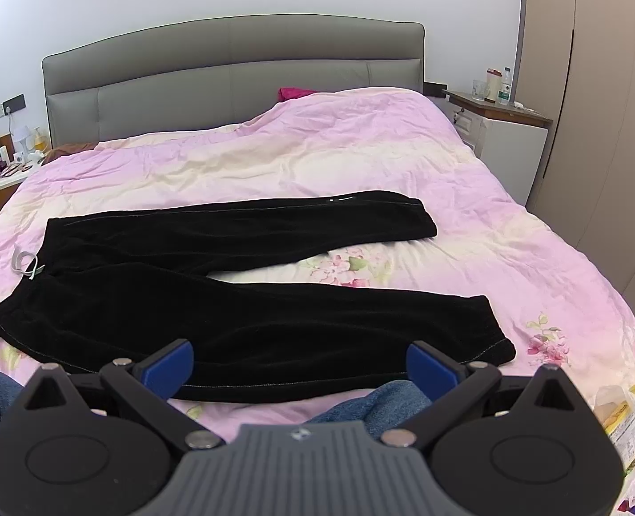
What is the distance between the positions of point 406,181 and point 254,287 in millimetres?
522

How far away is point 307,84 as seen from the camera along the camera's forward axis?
131.6 centimetres

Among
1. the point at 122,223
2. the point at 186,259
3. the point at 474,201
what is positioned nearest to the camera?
the point at 186,259

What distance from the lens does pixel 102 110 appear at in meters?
1.16

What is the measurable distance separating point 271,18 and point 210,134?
0.64 m

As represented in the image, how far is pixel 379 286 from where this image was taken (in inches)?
22.34

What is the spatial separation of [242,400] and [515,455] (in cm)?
39.8

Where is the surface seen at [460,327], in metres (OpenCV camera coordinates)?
(0.224, 0.107, 0.479)

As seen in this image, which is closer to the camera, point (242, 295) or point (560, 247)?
point (242, 295)

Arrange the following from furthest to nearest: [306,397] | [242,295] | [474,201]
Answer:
1. [474,201]
2. [242,295]
3. [306,397]

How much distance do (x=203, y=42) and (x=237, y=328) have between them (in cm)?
132.6

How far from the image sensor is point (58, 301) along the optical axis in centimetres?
46.7

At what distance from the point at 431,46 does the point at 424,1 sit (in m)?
0.27

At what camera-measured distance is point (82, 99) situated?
111.4 centimetres

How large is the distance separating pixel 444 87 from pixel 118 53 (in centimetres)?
169.7

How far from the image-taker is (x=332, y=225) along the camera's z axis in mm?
689

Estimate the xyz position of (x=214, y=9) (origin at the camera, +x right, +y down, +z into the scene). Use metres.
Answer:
(-0.466, -1.166, 1.173)

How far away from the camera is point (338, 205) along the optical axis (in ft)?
2.42

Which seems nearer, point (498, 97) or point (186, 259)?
point (186, 259)

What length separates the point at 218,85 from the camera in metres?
1.25

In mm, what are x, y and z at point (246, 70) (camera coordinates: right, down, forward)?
(-303, -819, 1260)

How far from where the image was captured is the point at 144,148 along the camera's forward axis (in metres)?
1.02

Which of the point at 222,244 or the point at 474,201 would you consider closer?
the point at 222,244
